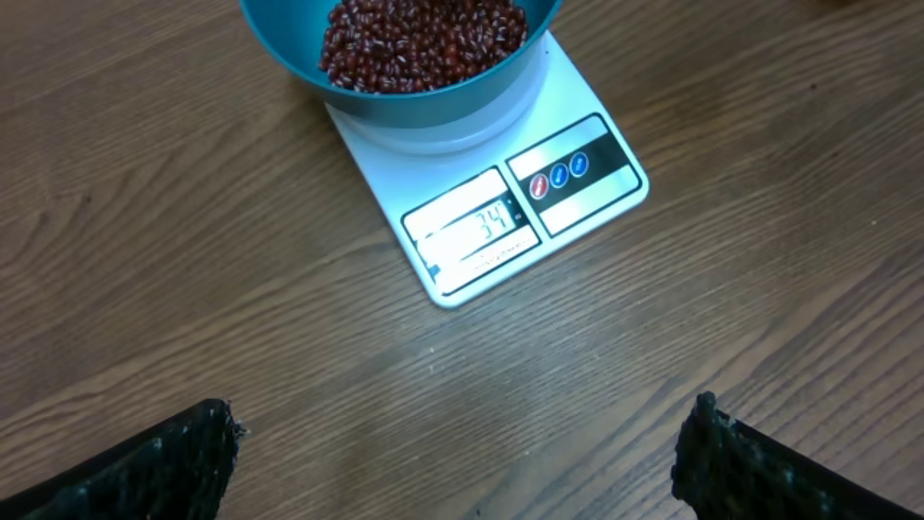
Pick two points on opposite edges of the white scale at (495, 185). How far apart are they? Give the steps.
Actual size ≈ 15.1 cm
Edges: (384, 211), (596, 95)
Apparent size = √((596 - 384)² + (211 - 95)²) = 242 px
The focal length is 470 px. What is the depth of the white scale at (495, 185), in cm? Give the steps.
Distance from the camera = focal length · actual size / apparent size = 470 · 15.1 / 242 = 29.3 cm
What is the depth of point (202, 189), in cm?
31.4
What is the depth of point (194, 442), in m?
0.082
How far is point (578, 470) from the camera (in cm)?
26.4
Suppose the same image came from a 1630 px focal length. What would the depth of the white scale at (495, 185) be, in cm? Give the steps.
Distance from the camera = focal length · actual size / apparent size = 1630 · 15.1 / 242 = 101.7 cm
